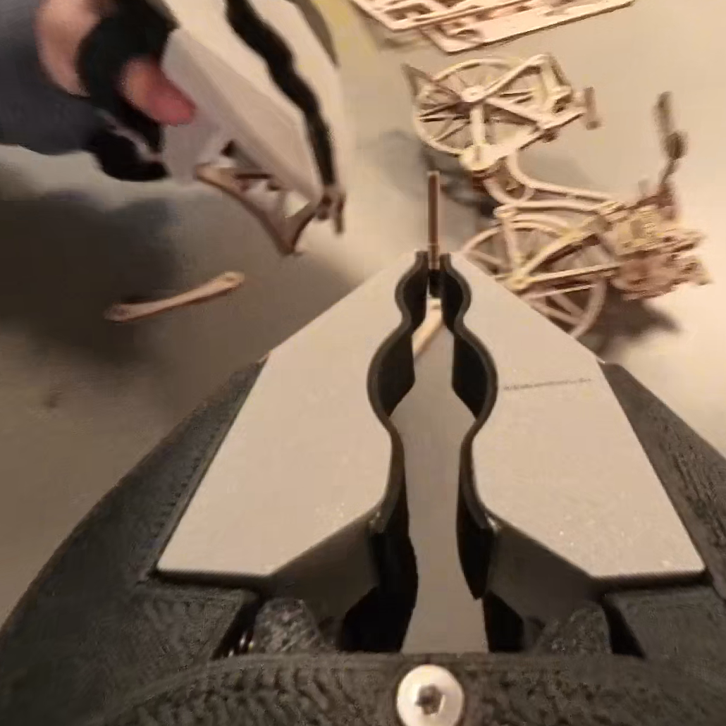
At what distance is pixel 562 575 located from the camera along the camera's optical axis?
6.5 cm

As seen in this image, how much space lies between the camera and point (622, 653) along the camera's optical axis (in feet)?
0.196

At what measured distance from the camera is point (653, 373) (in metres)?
0.217

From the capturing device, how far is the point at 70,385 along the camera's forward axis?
0.247m

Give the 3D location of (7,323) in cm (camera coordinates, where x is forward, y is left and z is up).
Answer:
(27.0, 15.0, 2.0)

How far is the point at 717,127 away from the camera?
0.972ft

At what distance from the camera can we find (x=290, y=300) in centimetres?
26.0

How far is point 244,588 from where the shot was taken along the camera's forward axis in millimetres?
69

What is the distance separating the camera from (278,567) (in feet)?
0.228

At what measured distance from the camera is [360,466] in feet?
0.263
